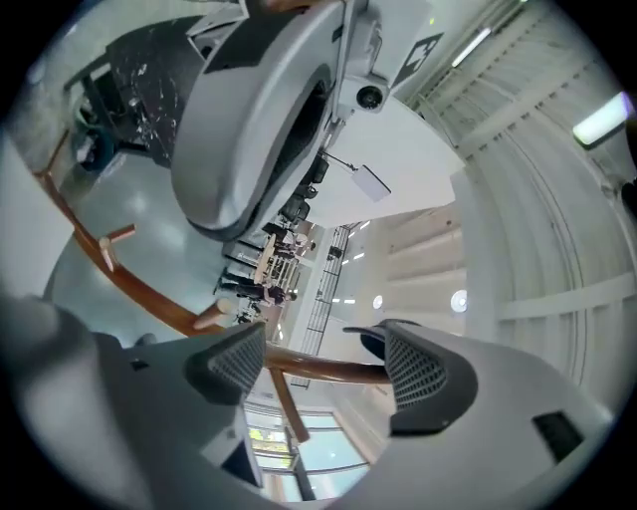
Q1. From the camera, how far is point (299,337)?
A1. It's about 5.57 meters away.

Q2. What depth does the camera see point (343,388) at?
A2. It's roughly 4.94 meters from the lens.

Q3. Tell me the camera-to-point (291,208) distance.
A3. Somewhere near 2.40 meters.

